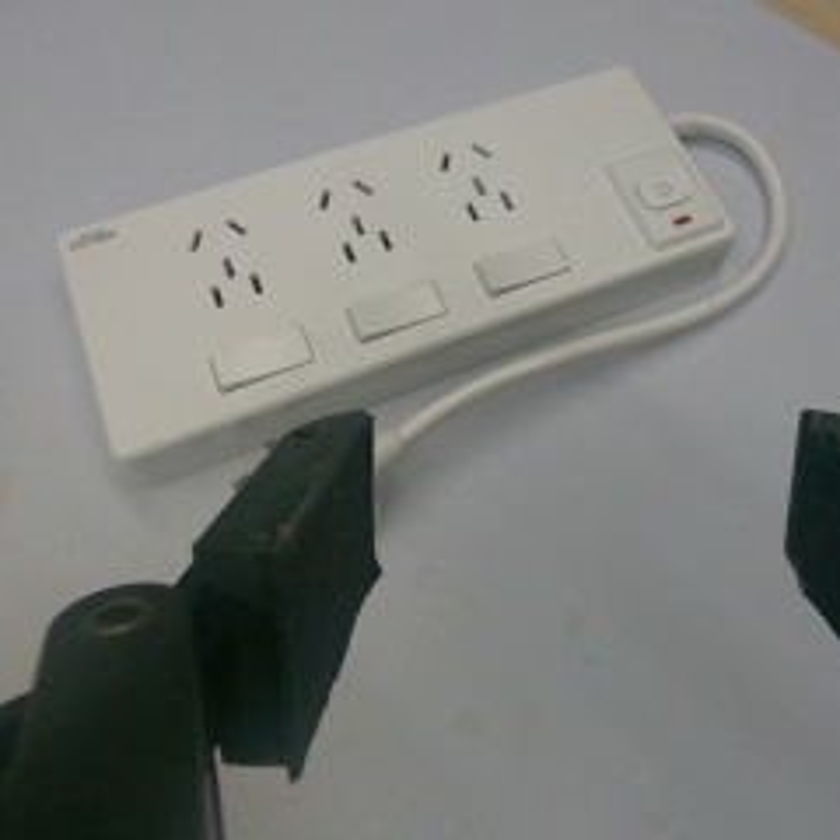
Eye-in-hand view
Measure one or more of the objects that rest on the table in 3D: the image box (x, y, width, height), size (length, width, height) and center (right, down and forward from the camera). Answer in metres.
1. white power strip: [60, 70, 675, 402], [0.208, 0.090, 0.027], [-0.004, -0.054, 0.265] m

